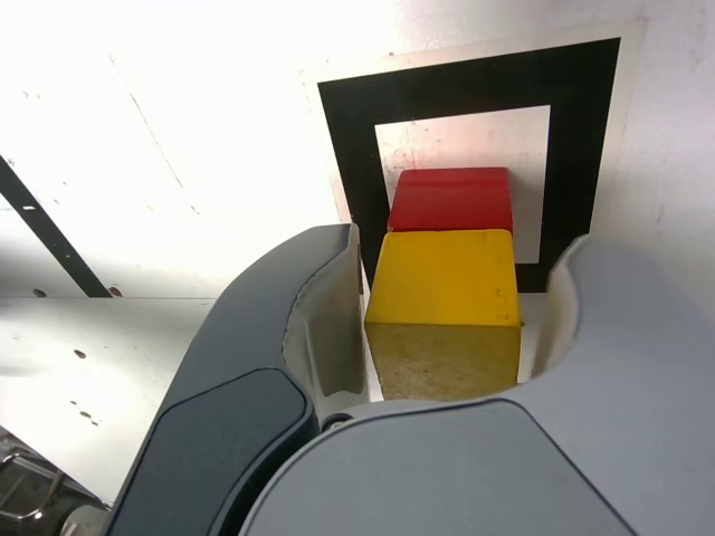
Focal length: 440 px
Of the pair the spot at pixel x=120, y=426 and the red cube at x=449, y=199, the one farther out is the spot at pixel x=120, y=426.
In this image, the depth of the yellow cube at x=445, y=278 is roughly 12.3 cm.
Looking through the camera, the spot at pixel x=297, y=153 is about 17.8 cm away.
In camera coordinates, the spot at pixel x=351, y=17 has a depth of 14.1 cm.
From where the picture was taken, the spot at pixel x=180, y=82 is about 16.8 cm away.
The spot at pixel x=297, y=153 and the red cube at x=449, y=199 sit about 6.6 cm from each other.
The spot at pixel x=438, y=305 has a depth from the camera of 11.6 cm.
